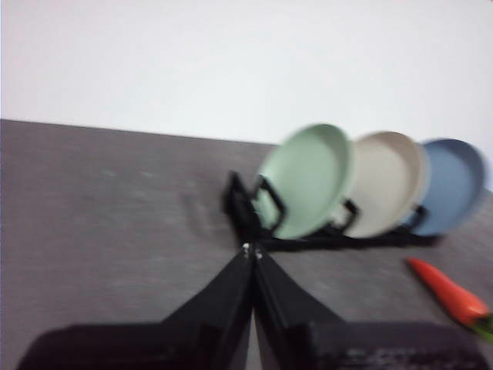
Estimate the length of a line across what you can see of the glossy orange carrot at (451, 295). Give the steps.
Real size ≈ 13.6 cm
Opposite edges: (407, 260), (479, 318)
Apparent size = sqrt((479 - 407)^2 + (318 - 260)^2) = 92 px
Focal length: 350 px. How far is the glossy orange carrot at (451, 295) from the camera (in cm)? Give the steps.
Distance = focal length * real size / apparent size = 350 * 13.6 / 92 = 51.7 cm
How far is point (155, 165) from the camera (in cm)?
68.7
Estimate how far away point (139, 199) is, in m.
0.579
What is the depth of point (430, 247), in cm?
65.3
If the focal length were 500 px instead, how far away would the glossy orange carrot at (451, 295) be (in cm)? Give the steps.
Distance = focal length * real size / apparent size = 500 * 13.6 / 92 = 73.9 cm
